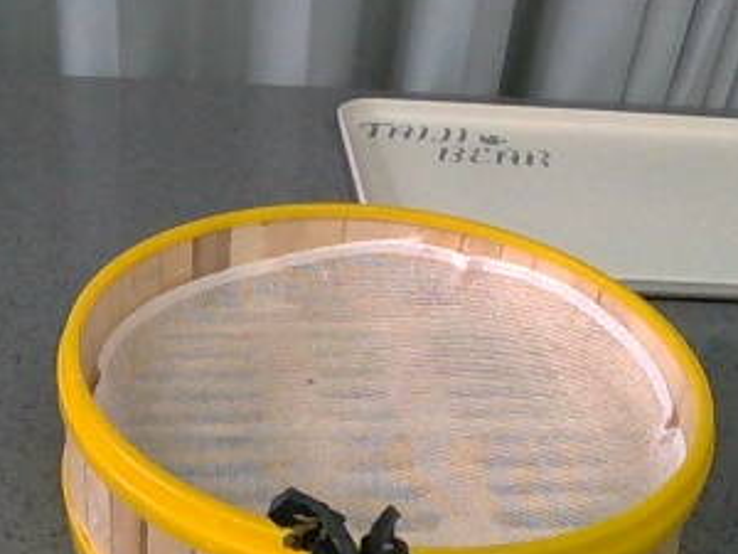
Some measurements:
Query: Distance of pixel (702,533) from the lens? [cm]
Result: 36.9 cm.
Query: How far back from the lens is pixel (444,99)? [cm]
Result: 78.9 cm.
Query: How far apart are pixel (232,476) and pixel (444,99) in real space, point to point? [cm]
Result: 52.4 cm.
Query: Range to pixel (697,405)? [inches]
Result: 12.9 in.
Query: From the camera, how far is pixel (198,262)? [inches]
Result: 15.9 in.
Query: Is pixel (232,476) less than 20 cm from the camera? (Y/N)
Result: N.
